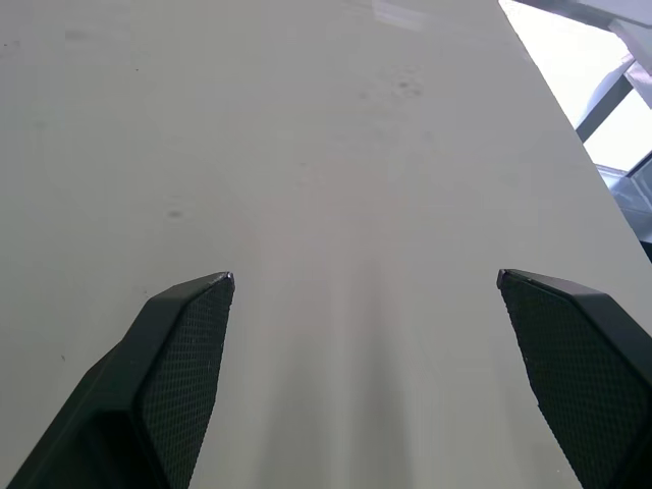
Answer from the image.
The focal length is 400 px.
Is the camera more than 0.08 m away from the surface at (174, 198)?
Yes.
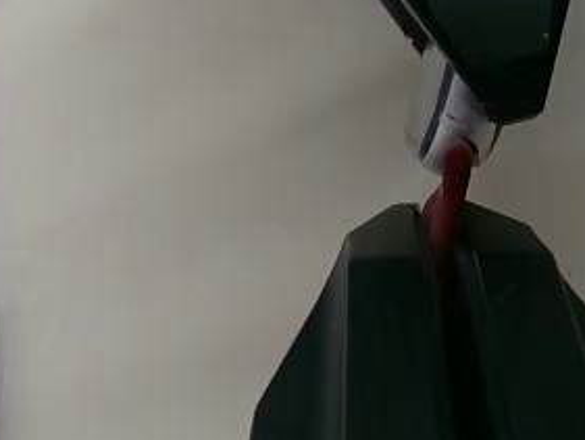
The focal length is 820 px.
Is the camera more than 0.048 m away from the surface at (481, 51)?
Yes.
